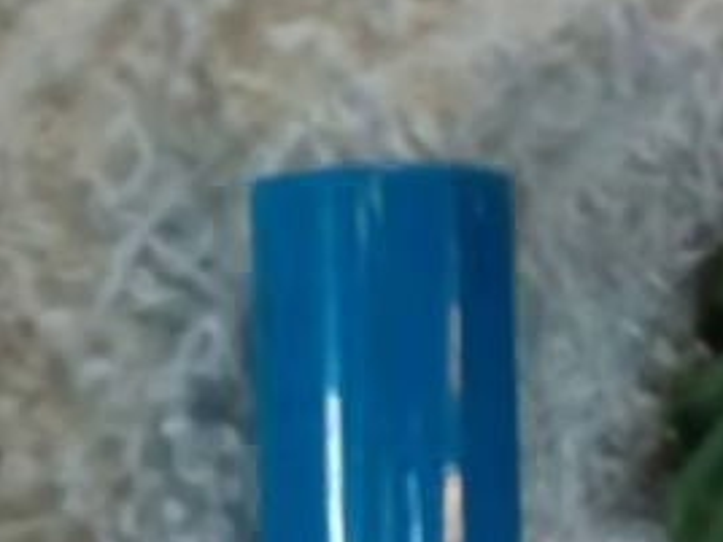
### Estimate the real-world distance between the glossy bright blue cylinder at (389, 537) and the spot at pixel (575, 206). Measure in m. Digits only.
0.042

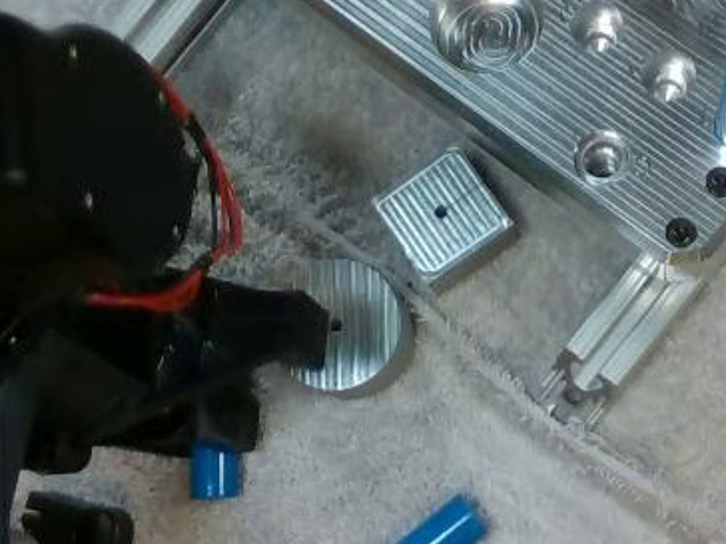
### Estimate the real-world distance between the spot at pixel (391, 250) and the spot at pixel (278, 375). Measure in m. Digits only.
0.066

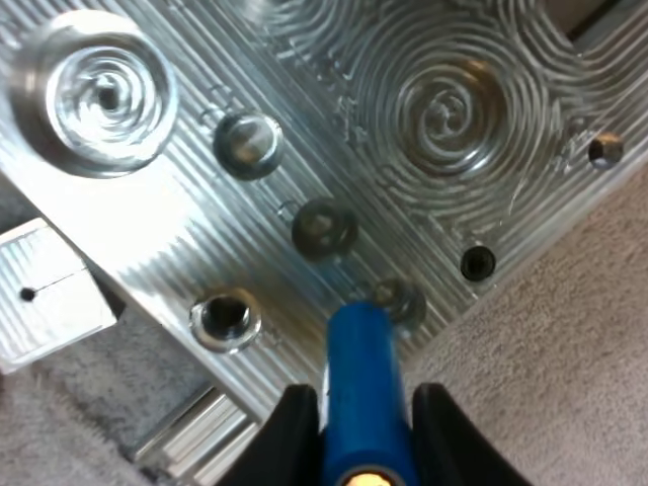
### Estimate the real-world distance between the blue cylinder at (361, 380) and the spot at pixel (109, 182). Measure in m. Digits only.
0.088

